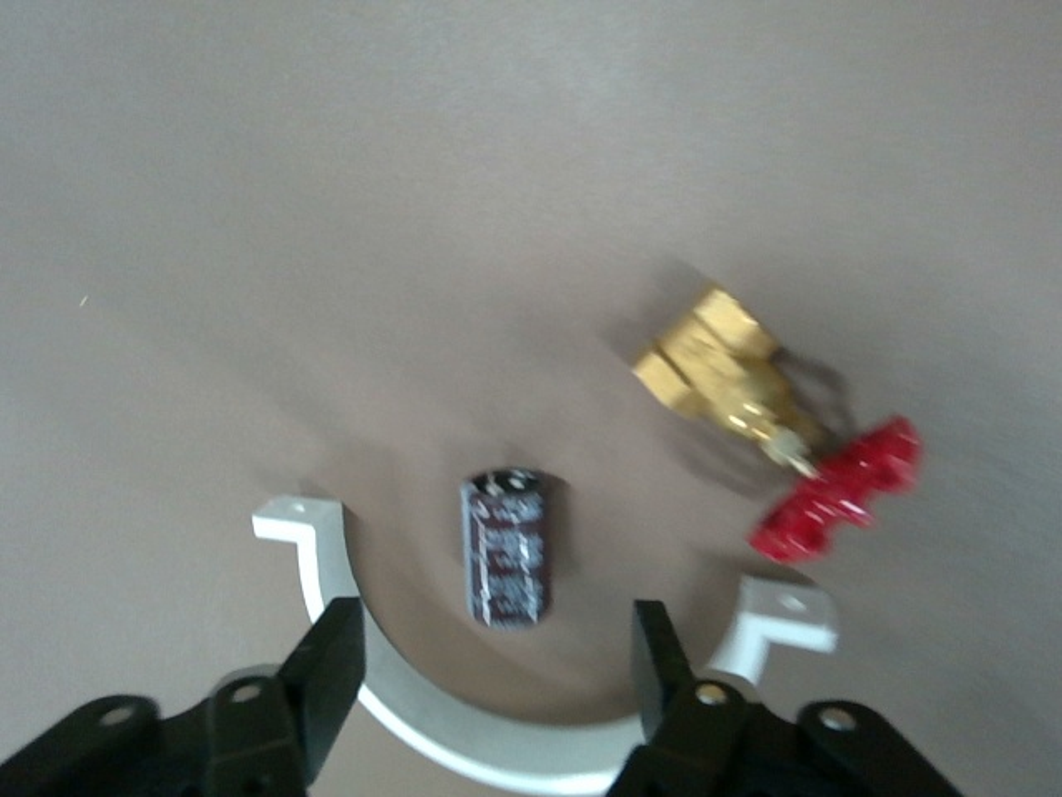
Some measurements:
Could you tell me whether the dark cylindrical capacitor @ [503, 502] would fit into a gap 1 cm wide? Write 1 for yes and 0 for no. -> 0
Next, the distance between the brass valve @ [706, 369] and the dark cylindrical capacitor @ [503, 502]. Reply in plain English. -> In the real scene, the brass valve @ [706, 369] and the dark cylindrical capacitor @ [503, 502] are separated by 7.5 cm, point to point.
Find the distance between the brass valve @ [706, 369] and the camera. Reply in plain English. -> The brass valve @ [706, 369] appears at a camera distance of 18.0 cm.
